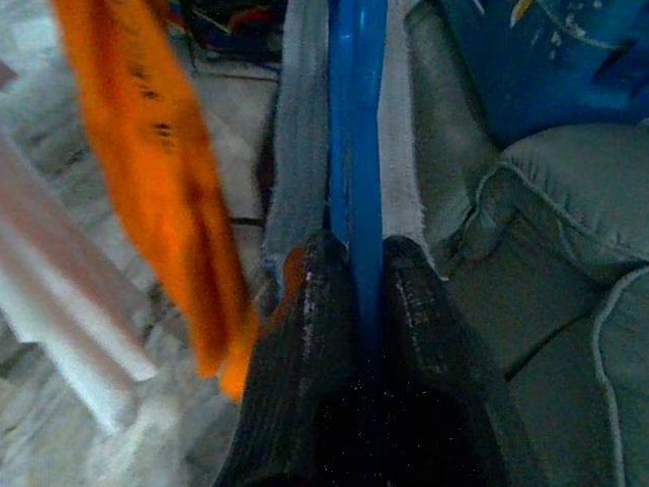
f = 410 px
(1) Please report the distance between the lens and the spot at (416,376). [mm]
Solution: 58 mm
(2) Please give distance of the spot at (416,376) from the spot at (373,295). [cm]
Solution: 2.0 cm
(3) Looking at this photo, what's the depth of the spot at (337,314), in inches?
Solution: 2.6 in
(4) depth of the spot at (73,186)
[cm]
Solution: 100.5 cm
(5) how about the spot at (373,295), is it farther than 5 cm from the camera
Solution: yes
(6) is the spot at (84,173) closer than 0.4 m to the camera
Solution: no
